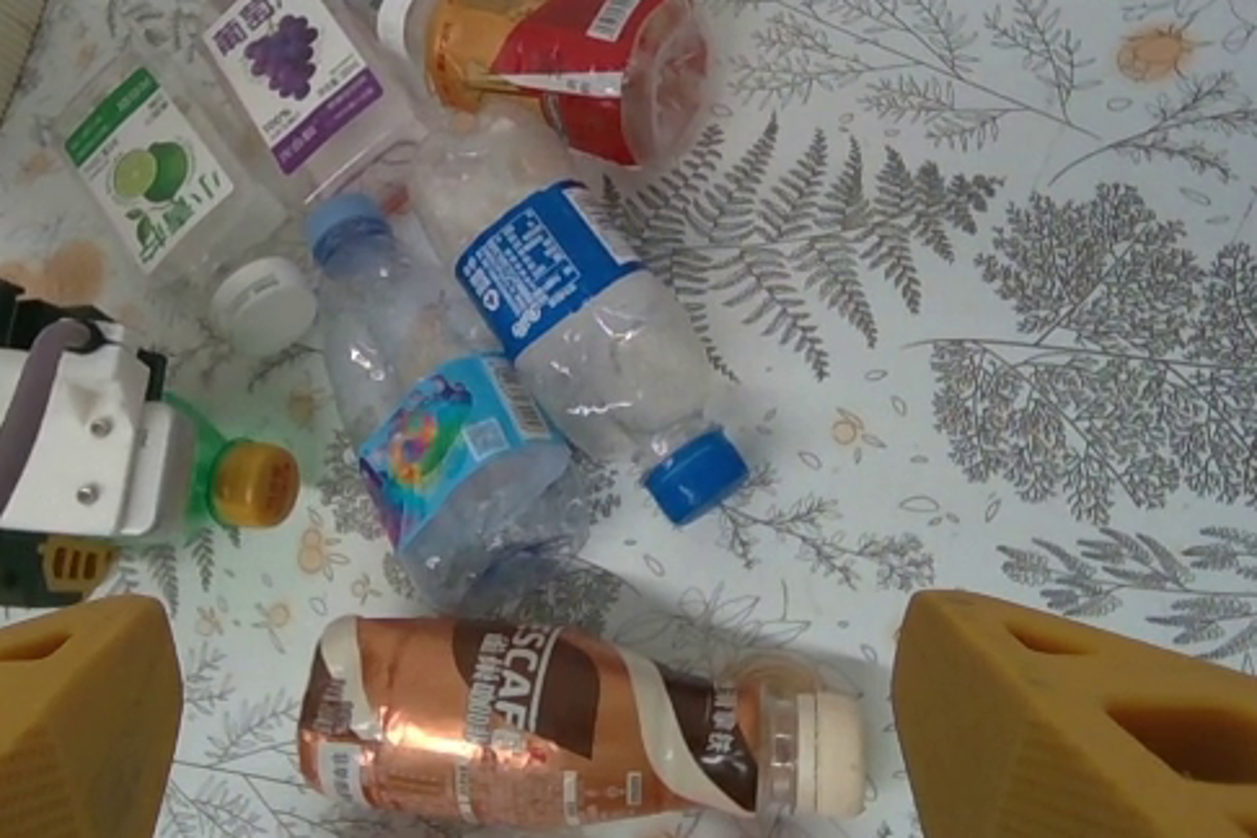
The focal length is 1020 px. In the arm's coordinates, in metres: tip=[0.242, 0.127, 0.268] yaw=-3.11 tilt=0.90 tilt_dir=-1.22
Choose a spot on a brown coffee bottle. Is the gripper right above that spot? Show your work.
Brown coffee bottle: pixel (554, 717)
Where the gripper would land: (843, 663)
Error right in the picture ≈ -0.074 m
Error up in the picture ≈ -0.014 m
Picture right, in the arm's axes = (cos(yaw), sin(yaw)) = (cos(-3.11), sin(-3.11)) = (-1.000, -0.032)
Picture up, in the arm's axes = (-sin(yaw), cos(yaw)) = (0.032, -1.000)
Move = error right * picture right + error up * picture up = -0.074 * (-1.000, -0.032) + (-0.014) * (0.032, -1.000) = (0.074, 0.016) m
Goal = tip + move = (0.242, 0.127) + (0.074, 0.016) = (0.316, 0.143) m
Length of the move = sqrt(0.074^2 + 0.016^2) = 0.076 m
Lined up (within 0.02 m)? 0.076 >= 0.02, so no
